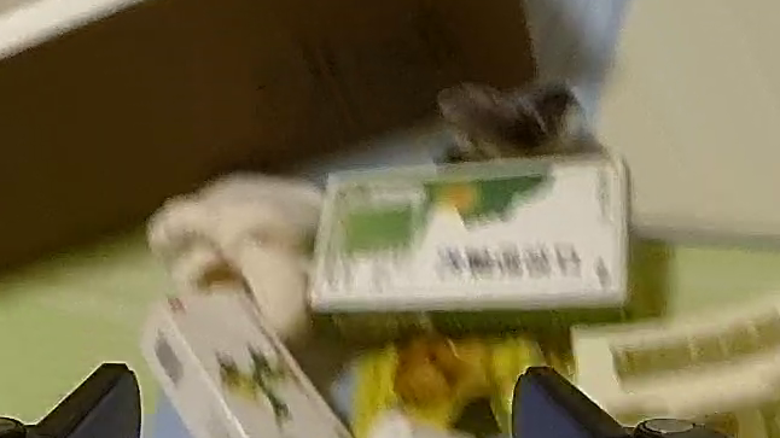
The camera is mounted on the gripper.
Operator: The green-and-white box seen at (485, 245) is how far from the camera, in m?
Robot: About 0.32 meters.
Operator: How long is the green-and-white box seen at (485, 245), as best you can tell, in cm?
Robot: About 11 centimeters.
